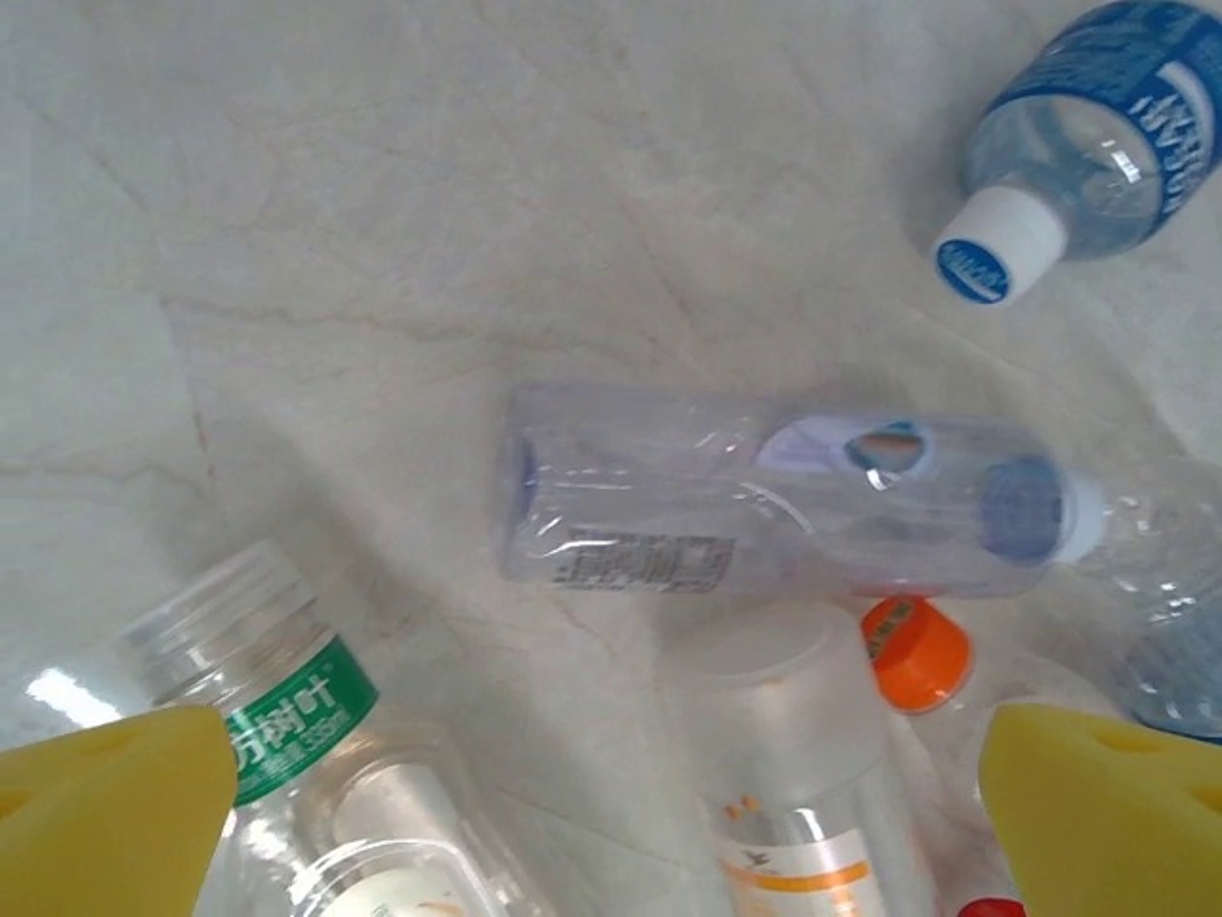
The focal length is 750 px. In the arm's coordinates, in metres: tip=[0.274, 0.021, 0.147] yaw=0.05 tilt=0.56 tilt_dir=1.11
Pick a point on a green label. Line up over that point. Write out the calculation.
Green label: pixel (298, 721)
Going straight down, the gripper lands at: (472, 593)
Gap right in the picture: about -0.043 m
Gap up in the picture: about -0.019 m
Picture right, in the arm's axes = (cos(yaw), sin(yaw)) = (cos(0.05), sin(0.05)) = (0.999, 0.050)
Picture up, in the arm's axes = (-sin(yaw), cos(yaw)) = (-0.050, 0.999)
Move = gap right * picture right + gap up * picture up = -0.043 * (0.999, 0.050) + (-0.019) * (-0.050, 0.999) = (-0.042, -0.021) m
Target = tip + move = (0.274, 0.021) + (-0.042, -0.021) = (0.232, 0.000) m
Length of the move = sqrt((-0.042)^2 + (-0.021)^2) = 0.047 m
Lined up to begin with (within 0.02 m)? 0.047 >= 0.02, so no
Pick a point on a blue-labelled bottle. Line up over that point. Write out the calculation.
Blue-labelled bottle: pixel (1096, 144)
Going straight down, the gripper lands at: (472, 593)
Gap right in the picture: about 0.167 m
Gap up in the picture: about 0.125 m
Picture right, in the arm's axes = (cos(yaw), sin(yaw)) = (cos(0.05), sin(0.05)) = (0.999, 0.050)
Picture up, in the arm's axes = (-sin(yaw), cos(yaw)) = (-0.050, 0.999)
Move = gap right * picture right + gap up * picture up = 0.167 * (0.999, 0.050) + 0.125 * (-0.050, 0.999) = (0.161, 0.133) m
Target = tip + move = (0.274, 0.021) + (0.161, 0.133) = (0.435, 0.154) m
Length of the move = sqrt(0.161^2 + 0.133^2) = 0.209 m
Lined up to begin with (within 0.02 m)? 0.209 >= 0.02, so no
